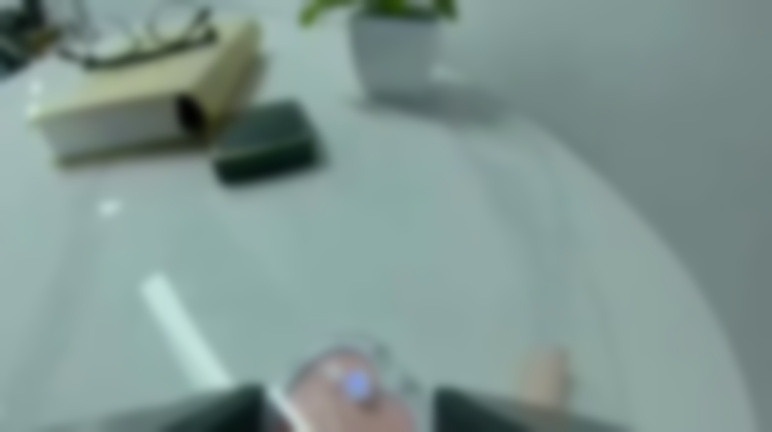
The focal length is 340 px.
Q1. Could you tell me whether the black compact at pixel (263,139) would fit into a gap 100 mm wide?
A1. yep

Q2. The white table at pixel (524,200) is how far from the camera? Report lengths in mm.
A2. 188

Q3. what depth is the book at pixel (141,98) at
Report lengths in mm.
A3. 217

